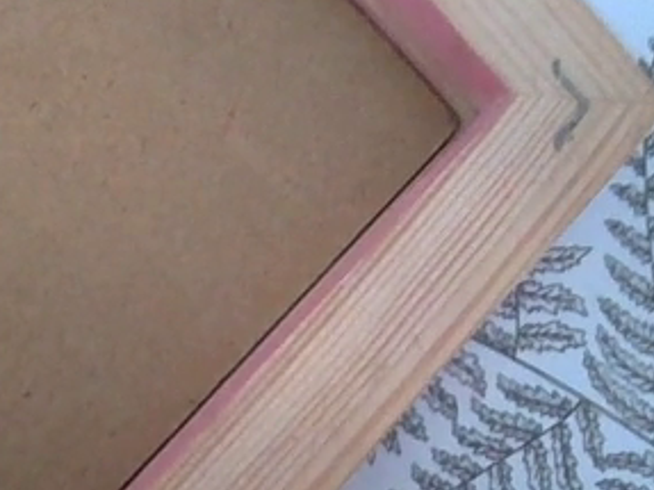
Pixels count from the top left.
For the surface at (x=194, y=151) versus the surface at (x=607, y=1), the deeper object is the surface at (x=607, y=1).
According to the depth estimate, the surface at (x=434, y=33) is 11.9 cm from the camera.
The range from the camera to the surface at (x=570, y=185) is 11.9 cm.
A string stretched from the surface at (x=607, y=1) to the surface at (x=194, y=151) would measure 6.8 cm.
